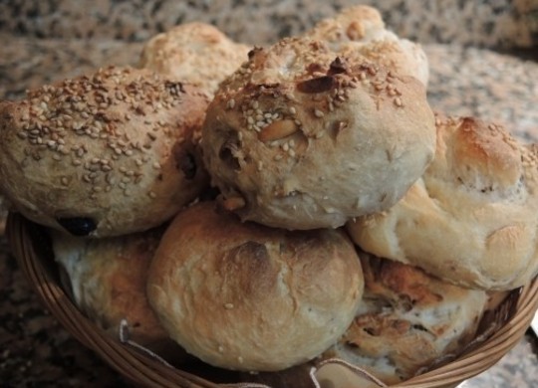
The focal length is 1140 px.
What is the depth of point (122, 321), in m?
0.477
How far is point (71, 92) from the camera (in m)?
0.498
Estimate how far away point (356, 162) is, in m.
0.432
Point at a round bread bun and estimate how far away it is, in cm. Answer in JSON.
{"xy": [316, 137], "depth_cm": 43.4}
